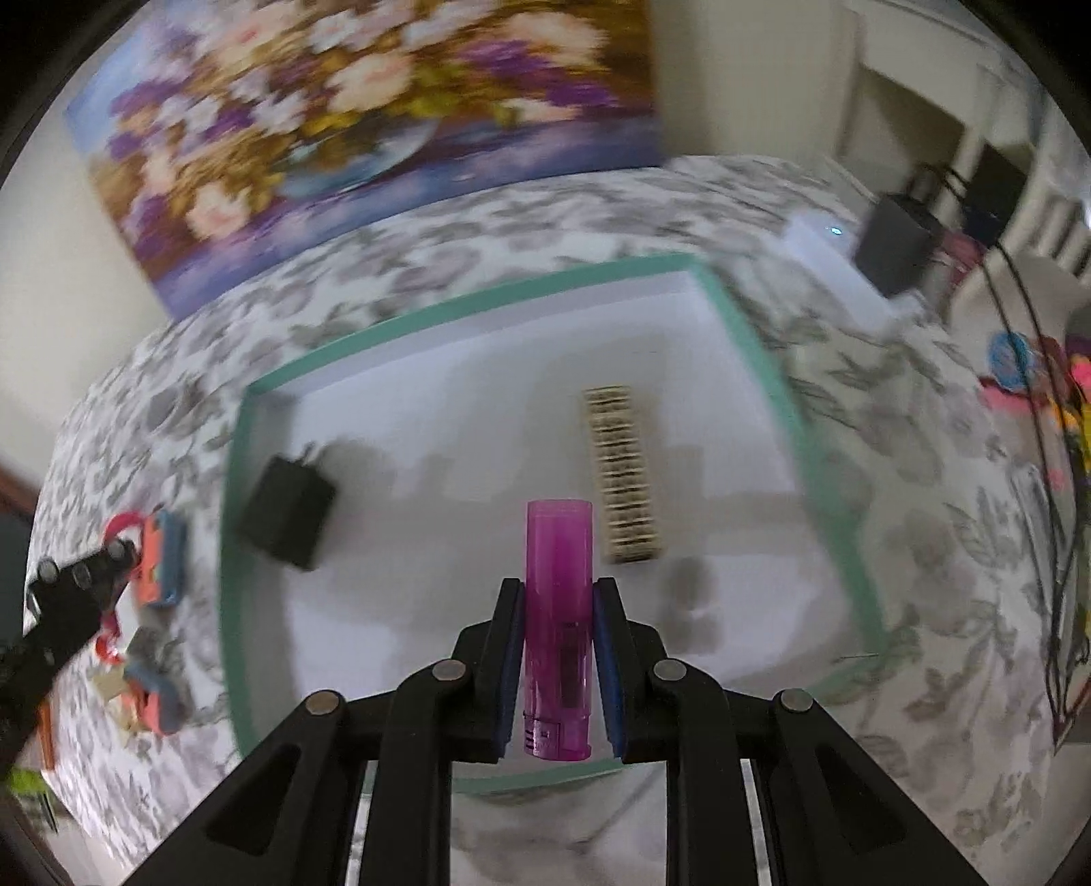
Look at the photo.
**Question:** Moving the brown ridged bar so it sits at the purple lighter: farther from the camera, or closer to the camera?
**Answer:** Closer

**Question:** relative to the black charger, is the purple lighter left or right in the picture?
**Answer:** Right

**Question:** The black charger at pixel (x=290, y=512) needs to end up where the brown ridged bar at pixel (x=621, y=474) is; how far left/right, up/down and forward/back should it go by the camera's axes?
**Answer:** Right 15.5 cm; up 1.8 cm; forward 0.2 cm

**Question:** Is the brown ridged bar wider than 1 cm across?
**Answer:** Yep

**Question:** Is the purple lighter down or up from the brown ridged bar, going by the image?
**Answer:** Down

